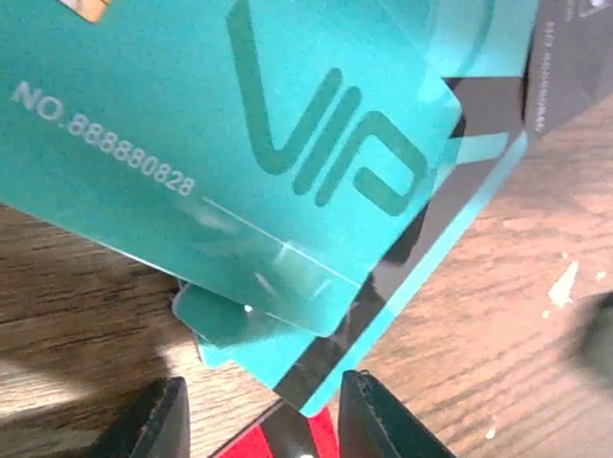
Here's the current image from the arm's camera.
**Question:** Determine how far the end effector tips are from the teal credit card @ <177, 81>. Report lengths in millimetres. Number only.
**Answer:** 58

